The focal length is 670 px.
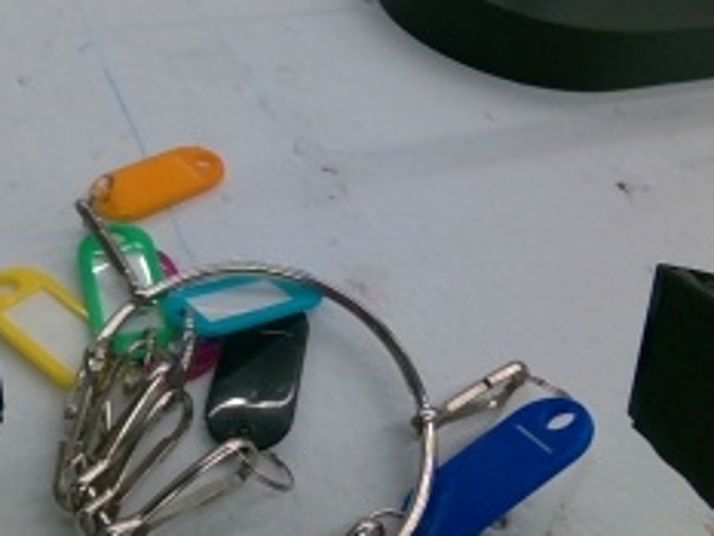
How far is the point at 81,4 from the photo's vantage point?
0.278 meters

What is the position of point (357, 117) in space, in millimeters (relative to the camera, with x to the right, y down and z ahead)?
(-1, -59, 263)

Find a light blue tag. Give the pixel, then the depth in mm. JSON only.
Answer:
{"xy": [240, 301], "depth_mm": 176}

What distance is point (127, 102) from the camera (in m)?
0.236

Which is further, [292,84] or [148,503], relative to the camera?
[292,84]

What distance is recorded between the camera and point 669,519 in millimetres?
175

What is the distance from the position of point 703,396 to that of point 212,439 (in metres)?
0.103

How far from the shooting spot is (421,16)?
0.310m

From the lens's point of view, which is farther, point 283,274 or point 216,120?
point 216,120

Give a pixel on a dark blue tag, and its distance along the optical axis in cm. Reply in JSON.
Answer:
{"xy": [501, 470], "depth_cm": 15.2}

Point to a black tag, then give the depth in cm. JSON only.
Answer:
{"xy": [265, 378], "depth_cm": 16.5}

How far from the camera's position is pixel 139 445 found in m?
0.148

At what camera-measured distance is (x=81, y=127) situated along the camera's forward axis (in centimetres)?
22.1

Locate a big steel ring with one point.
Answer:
(396,344)

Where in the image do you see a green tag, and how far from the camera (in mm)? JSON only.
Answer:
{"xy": [108, 277], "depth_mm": 174}

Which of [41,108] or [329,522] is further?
[41,108]

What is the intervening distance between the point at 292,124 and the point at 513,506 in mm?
152

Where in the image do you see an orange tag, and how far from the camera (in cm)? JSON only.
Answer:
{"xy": [157, 182], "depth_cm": 20.5}

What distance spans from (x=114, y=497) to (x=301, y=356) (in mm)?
58

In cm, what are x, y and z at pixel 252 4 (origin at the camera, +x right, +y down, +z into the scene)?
(-5.0, -12.6, 31.0)

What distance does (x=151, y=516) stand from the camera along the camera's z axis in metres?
0.136

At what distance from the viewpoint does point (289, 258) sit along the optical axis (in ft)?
0.663

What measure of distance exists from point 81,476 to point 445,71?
23.5 centimetres
